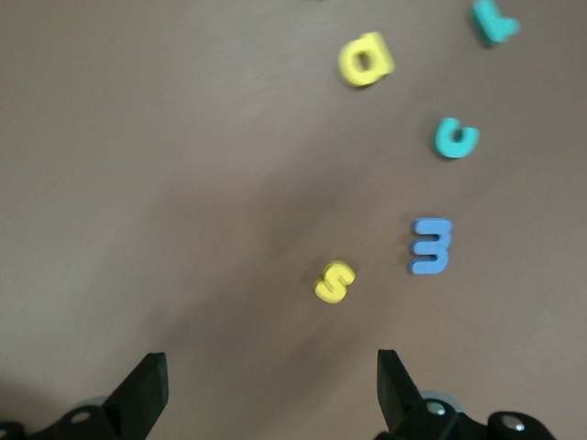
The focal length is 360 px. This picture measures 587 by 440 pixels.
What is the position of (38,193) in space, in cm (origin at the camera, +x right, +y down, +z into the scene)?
(-14.7, -1.7, 20.2)

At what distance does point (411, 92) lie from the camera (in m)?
0.21

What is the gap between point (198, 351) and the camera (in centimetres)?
23.4

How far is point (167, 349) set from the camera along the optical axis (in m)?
0.23

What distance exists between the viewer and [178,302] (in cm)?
22.5

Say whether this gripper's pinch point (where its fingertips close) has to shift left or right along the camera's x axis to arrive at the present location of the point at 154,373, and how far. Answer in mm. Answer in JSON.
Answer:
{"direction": "left", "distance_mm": 44}

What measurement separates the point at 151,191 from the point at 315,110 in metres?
0.11

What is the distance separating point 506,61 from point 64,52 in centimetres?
25.3

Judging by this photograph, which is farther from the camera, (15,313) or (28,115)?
(15,313)

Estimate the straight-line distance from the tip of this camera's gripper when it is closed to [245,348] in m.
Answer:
0.08

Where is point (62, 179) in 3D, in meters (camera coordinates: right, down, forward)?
(-0.133, -0.026, 0.201)

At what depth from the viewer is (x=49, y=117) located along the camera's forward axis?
0.635ft

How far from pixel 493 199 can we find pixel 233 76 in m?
0.18

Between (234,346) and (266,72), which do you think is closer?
(266,72)

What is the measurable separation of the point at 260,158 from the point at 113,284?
0.12 metres

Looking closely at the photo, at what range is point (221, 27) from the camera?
19.3 centimetres

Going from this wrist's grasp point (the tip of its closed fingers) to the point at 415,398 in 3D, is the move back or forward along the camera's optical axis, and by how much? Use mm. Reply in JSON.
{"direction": "back", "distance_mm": 50}

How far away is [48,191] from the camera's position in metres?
0.20

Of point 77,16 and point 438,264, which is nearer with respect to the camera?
point 77,16

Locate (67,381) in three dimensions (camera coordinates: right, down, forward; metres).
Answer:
(-0.148, 0.102, 0.228)

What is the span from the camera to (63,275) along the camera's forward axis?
8.39 inches

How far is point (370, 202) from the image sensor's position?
0.22m

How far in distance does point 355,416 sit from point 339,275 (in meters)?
0.11

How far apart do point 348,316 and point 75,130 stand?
20.1cm

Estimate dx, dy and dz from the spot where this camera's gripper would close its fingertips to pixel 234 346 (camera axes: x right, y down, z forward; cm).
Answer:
(-3.1, 1.9, 7.1)
